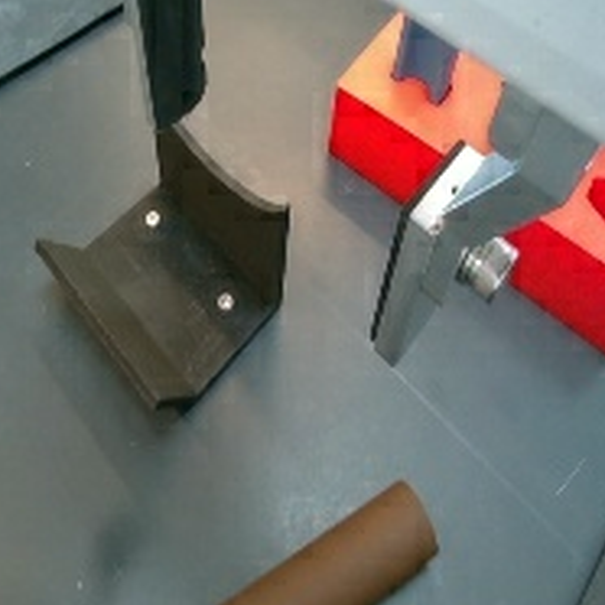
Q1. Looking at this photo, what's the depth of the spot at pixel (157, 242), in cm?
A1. 34.9 cm, roughly.

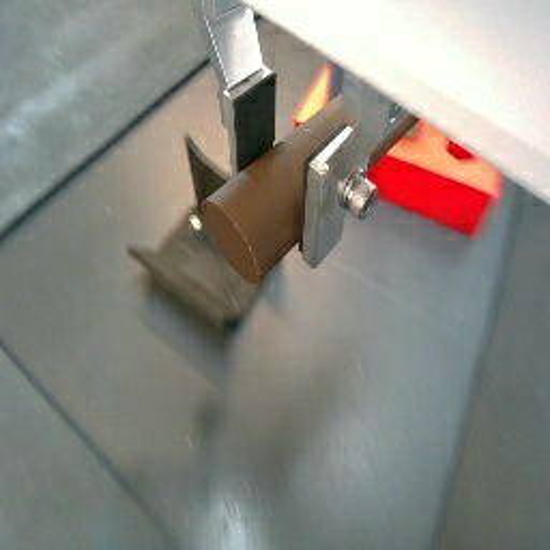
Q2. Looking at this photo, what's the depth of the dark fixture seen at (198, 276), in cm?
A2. 35.5 cm, roughly.

